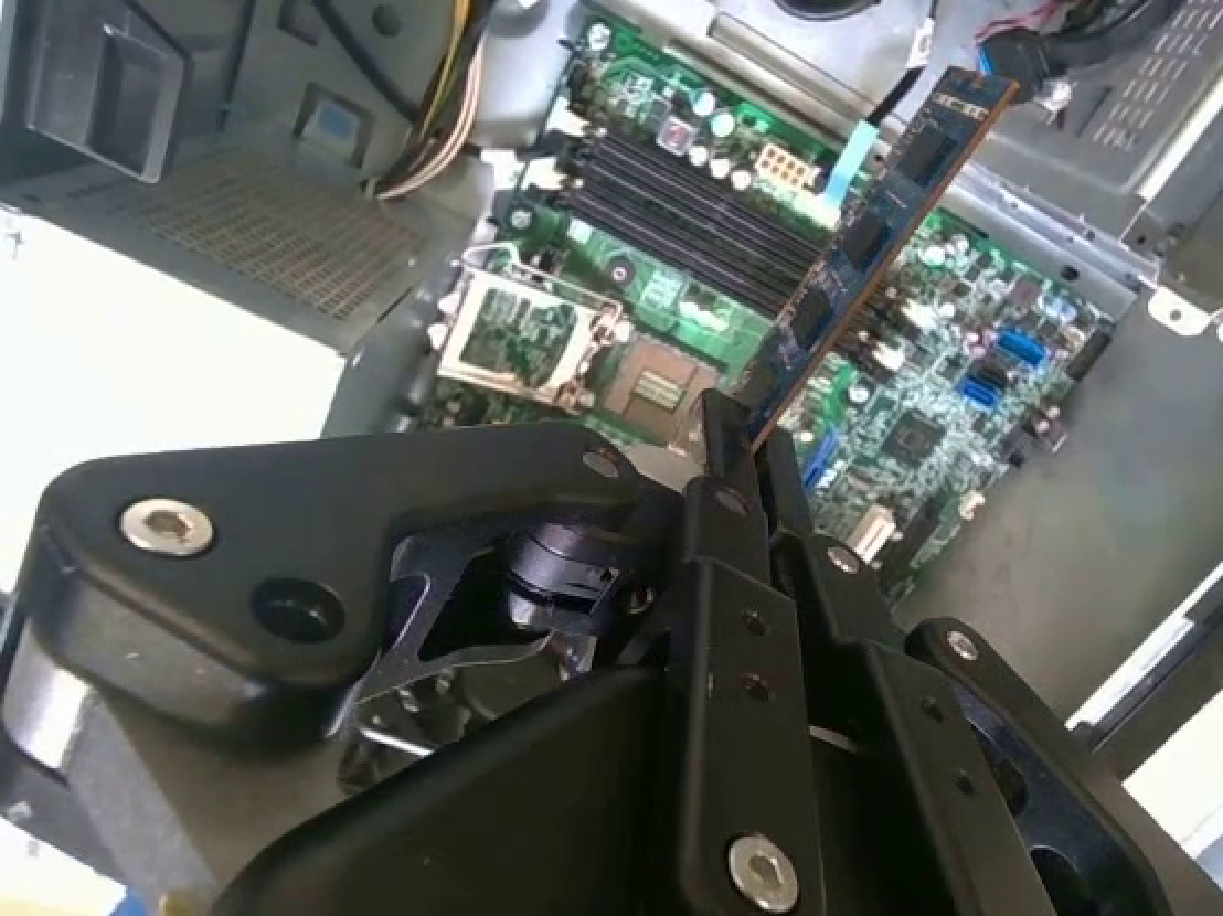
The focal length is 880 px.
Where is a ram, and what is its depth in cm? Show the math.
Pixel: (886, 212)
Endpoints: (746, 404), (985, 78)
Span in pixels = sqrt((985 - 746)^2 + (404 - 78)^2) = 404 px
True span ≈ 6.5 cm
Distance from the camera = focal length * true span / span in pixels = 880 * 6.5 / 404 = 14.2 cm
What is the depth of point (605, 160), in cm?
32.5
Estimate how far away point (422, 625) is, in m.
0.093
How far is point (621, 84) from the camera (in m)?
0.318
